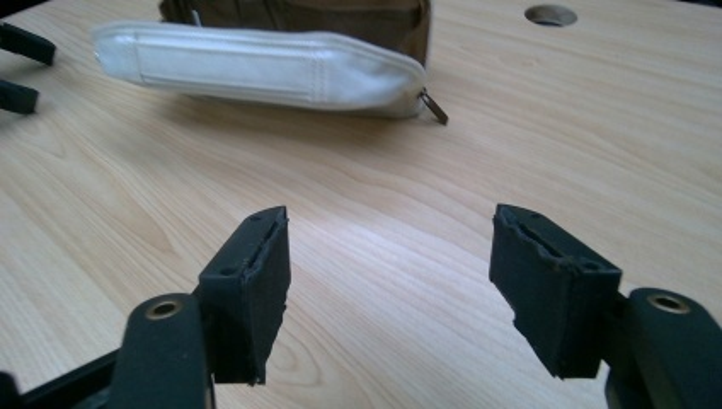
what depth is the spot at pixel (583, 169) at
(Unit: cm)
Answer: Its depth is about 23.9 centimeters.
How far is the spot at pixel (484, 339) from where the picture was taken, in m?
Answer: 0.176 meters.
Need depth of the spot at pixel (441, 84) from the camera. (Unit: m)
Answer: I'd say 0.307 meters.
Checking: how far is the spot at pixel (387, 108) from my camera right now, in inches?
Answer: That's 10.6 inches.
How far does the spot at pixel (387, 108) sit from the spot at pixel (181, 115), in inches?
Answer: About 6.7 inches.
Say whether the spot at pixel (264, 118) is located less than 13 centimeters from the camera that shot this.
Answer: no
